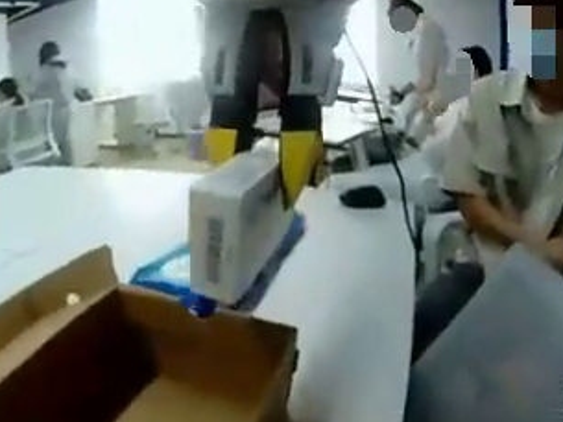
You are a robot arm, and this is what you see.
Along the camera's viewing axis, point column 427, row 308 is 84cm out.
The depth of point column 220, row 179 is 19cm.
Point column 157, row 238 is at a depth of 59cm.
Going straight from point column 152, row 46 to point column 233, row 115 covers 506cm.
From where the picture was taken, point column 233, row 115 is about 24cm away.
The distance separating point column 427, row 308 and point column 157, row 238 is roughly 62cm.
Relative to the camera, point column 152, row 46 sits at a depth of 457cm.
